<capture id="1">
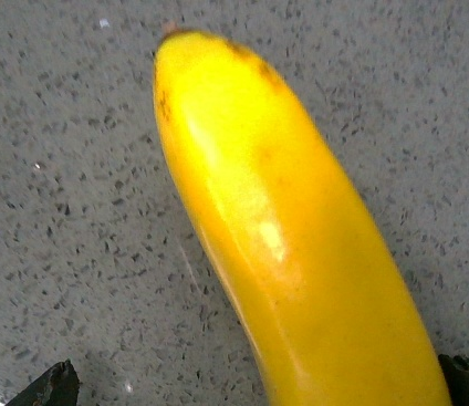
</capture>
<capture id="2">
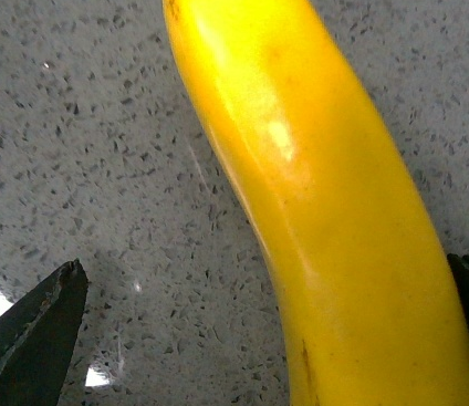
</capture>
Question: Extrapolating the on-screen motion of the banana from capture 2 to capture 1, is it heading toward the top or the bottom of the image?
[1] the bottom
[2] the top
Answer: 1

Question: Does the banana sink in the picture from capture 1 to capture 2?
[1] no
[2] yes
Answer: 1

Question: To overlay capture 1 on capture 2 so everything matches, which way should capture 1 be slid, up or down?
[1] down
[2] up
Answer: 2

